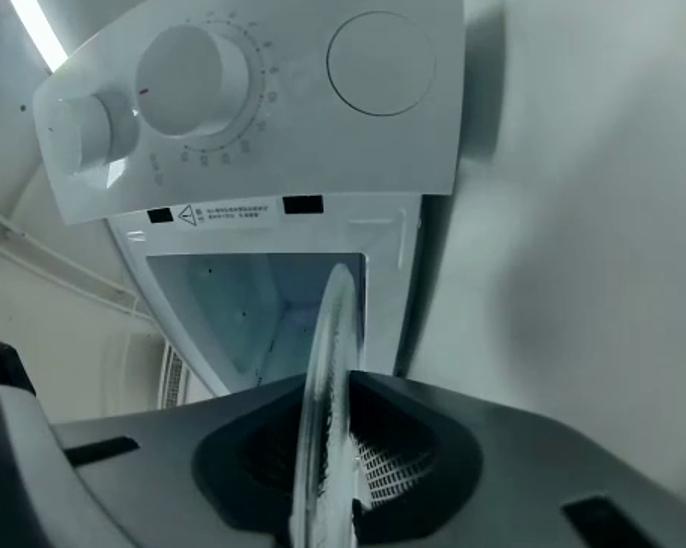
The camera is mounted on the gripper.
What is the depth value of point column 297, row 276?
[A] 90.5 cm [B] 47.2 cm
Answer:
B
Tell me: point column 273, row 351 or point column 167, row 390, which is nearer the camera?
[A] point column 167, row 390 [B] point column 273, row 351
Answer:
B
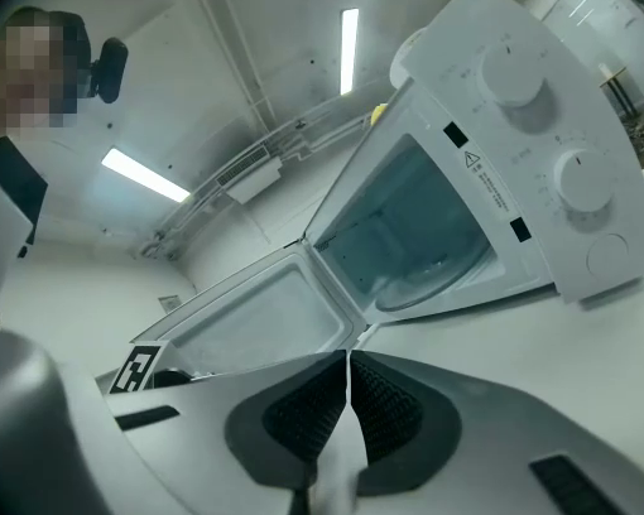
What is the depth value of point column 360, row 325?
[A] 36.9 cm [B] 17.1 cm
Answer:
A
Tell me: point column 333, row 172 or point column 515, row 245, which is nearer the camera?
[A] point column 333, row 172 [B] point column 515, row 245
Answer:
B
